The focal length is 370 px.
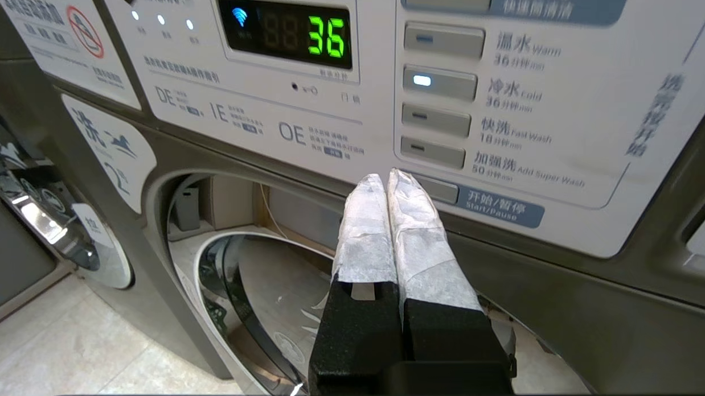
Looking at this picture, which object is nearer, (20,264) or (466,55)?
(466,55)

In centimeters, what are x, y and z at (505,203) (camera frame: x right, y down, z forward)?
(7.9, 0.3, 18.9)

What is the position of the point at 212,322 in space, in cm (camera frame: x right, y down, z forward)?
(-22.6, 20.0, 58.4)

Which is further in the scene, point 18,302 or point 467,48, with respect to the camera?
point 18,302

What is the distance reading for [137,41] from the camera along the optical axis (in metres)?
0.247

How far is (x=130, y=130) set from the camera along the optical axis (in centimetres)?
33.2

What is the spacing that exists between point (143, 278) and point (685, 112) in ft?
2.719

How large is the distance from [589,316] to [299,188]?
0.649 ft

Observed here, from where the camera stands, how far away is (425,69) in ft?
0.549

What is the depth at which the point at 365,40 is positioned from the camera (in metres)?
0.172

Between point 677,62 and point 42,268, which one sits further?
point 42,268

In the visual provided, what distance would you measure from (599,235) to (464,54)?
0.109m

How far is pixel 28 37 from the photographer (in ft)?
0.998

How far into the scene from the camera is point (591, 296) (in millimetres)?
197

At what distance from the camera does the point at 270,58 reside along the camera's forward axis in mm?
205

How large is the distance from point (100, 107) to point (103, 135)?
0.176 ft

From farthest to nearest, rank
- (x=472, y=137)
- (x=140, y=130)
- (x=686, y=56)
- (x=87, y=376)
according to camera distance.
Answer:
(x=87, y=376)
(x=140, y=130)
(x=472, y=137)
(x=686, y=56)

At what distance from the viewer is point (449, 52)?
158 millimetres

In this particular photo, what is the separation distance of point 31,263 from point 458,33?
154.3cm

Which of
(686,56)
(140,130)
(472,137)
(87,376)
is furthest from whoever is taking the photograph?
(87,376)

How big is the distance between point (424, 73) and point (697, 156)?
11.2 centimetres

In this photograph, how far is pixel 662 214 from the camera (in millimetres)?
155

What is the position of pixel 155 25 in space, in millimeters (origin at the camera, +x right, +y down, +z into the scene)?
(-125, -109, 230)
